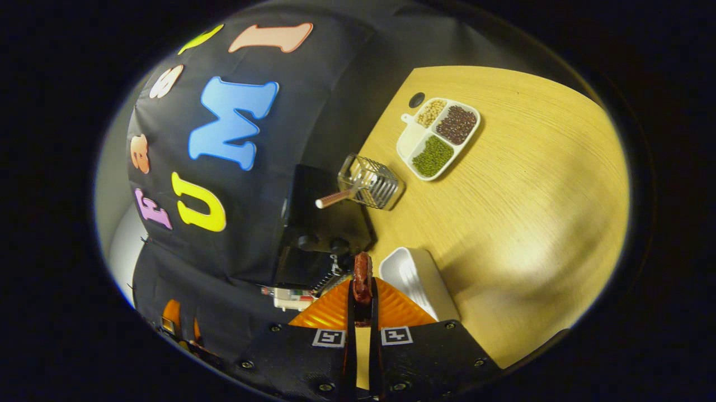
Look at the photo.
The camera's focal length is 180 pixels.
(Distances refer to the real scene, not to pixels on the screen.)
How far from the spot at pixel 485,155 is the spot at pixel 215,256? Close to 116 cm.
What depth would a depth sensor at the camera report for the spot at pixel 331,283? The depth is 42 cm.
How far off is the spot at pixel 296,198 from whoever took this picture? I'd say 33 cm.
